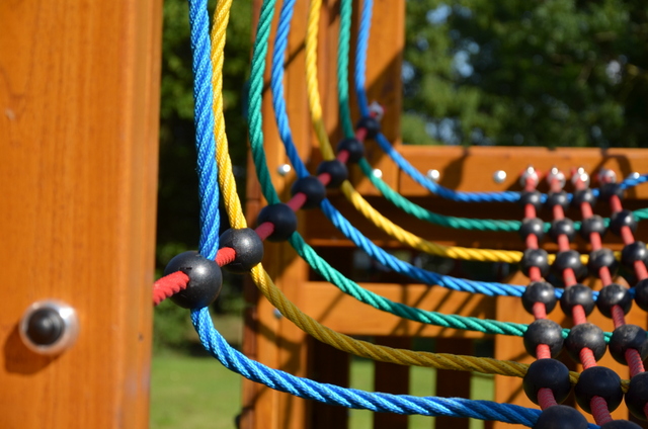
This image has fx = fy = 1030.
Prompt: depth from camera for the black plastic ball @ 197,279
Answer in inches.
Response: Maybe 32.4 in.

Prompt: How far back from the lens is the round metal bolt @ 49,327, in inches?
Response: About 23.7 in from the camera.

Prompt: What distance separates the spot at 230,358 from the camera, in inches?
Response: Looks like 34.2 in.

Prompt: How far from the camera would you say the spot at 132,41 is, in inches?
Response: The depth is 24.7 in.

Prompt: The spot at 111,46: more than 38 in from the lens or not? Answer yes or no.
Response: no

Prompt: What's the z-distance of the spot at 138,58 from the camera, in inches?
Response: The spot at 138,58 sits about 25.0 in away.

Prompt: What is the distance between the round metal bolt @ 49,327 and the black plastic ball @ 197,279, measured point to point, in inches?
Response: Roughly 9.1 in in a straight line.

